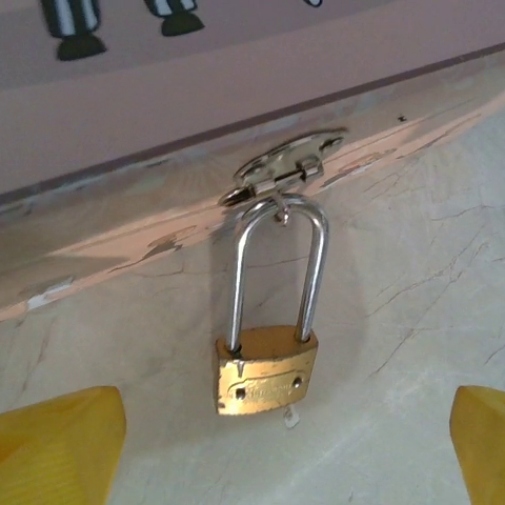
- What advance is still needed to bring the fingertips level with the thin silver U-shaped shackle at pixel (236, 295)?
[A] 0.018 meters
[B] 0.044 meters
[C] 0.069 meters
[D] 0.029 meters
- [D] 0.029 meters
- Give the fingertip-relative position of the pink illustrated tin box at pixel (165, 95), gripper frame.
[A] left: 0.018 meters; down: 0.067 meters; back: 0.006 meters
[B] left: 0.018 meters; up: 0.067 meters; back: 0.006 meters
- [B] left: 0.018 meters; up: 0.067 meters; back: 0.006 meters
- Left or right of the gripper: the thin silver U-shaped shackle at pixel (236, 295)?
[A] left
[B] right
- [A] left
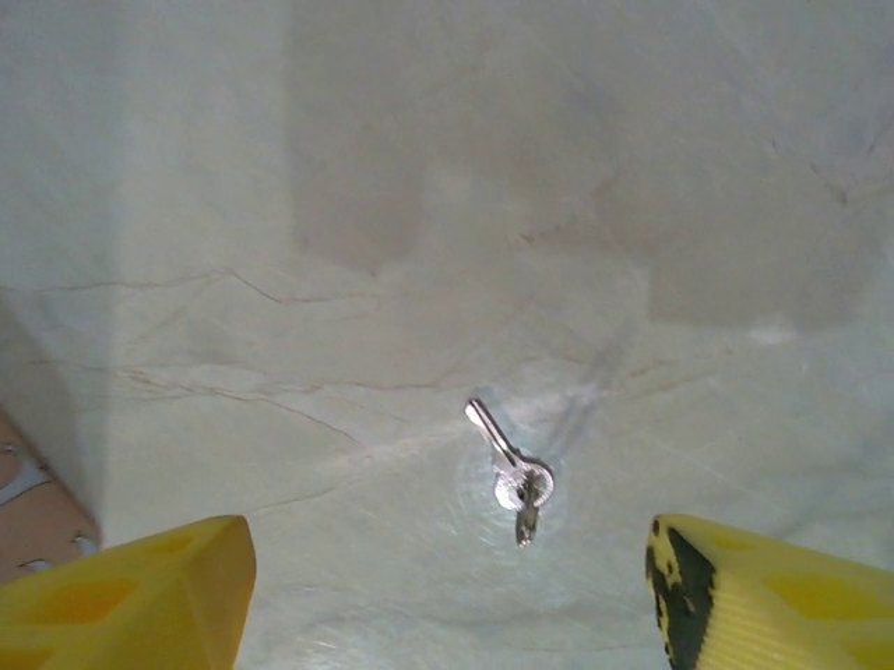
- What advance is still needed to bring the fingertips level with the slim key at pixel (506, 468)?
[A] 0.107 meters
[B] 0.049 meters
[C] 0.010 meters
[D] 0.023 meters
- [B] 0.049 meters
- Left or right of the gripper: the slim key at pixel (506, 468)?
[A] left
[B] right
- [B] right
